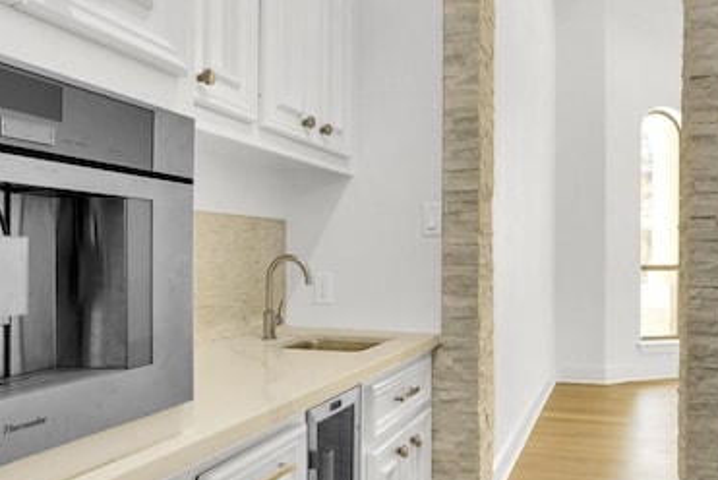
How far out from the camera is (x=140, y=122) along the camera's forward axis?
3.34 ft

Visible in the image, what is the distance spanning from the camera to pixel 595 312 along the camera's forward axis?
5.93m

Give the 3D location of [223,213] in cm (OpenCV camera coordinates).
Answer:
(-42, -8, 223)

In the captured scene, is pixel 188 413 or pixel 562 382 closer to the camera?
pixel 188 413

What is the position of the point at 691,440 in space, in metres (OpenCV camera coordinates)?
(0.99, 0.60, 2.11)

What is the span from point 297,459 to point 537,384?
3.73 metres

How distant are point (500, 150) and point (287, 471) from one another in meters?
2.23

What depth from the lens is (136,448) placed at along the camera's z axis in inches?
39.3

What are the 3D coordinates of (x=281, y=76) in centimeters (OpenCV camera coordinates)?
(-22, -46, 200)

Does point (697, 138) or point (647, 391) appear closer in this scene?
point (697, 138)

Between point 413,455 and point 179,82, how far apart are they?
141 centimetres

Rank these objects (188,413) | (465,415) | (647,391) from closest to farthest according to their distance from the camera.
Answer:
1. (188,413)
2. (465,415)
3. (647,391)

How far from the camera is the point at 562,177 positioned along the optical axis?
20.0 ft

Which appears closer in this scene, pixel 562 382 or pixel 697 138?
pixel 697 138

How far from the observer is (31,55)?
939 millimetres

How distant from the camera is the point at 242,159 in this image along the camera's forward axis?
7.54ft

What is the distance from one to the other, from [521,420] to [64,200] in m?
3.54

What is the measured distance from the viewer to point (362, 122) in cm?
257

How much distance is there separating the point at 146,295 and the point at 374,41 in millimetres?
1754

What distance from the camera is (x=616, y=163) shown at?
604cm

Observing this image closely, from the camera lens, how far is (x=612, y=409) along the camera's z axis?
196 inches

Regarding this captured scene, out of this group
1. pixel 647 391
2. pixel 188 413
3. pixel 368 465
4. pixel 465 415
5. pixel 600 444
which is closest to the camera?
pixel 188 413

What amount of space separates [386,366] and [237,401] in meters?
0.64
